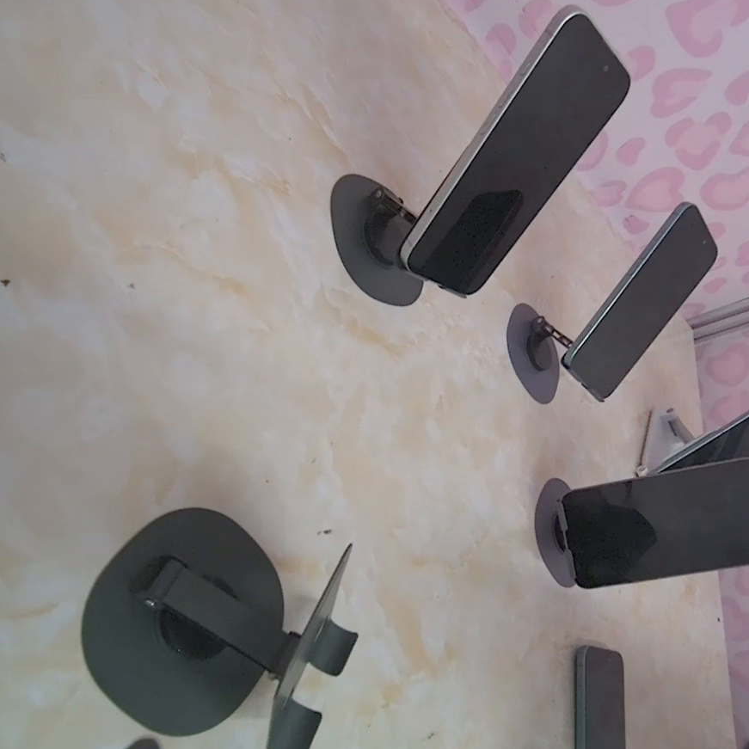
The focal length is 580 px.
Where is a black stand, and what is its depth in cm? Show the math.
Pixel: (372, 223)
Edges: (369, 179), (381, 302)
Size in the image = sqrt((381 - 369)^2 + (302 - 179)^2) = 124 px
Physical size: about 8.1 cm
Depth = focal length * physical size / size in the image = 580 * 8.1 / 124 = 37.9 cm
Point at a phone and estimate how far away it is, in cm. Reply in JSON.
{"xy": [567, 90], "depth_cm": 29.9}
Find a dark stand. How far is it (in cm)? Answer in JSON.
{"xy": [549, 531], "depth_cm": 48.4}
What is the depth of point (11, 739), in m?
0.195
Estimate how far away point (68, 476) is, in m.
0.223
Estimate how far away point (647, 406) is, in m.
0.723
